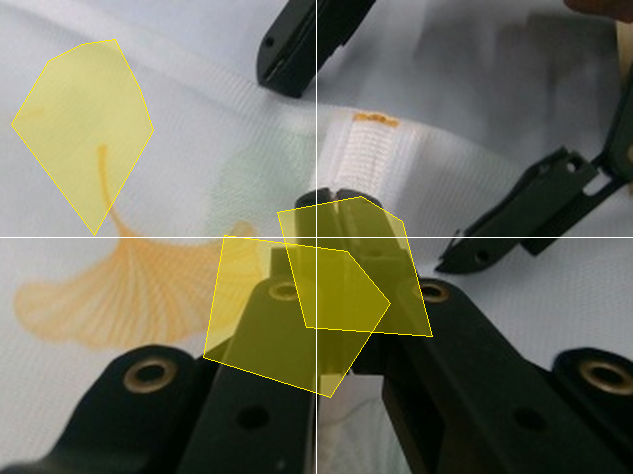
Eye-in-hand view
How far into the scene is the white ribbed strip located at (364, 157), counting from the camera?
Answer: approximately 12.5 cm
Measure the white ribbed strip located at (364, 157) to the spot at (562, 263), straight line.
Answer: approximately 6.6 cm
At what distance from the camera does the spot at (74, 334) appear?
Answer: approximately 9.6 cm
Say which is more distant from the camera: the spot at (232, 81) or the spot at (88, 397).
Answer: the spot at (232, 81)
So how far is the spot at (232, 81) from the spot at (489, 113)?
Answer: approximately 8.9 cm
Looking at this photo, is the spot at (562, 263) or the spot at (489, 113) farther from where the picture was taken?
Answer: the spot at (489, 113)
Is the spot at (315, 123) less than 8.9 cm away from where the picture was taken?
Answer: no
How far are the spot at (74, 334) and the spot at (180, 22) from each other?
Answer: approximately 10.9 cm
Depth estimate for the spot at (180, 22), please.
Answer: approximately 14.6 cm
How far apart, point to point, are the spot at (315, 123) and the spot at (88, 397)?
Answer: approximately 10.2 cm
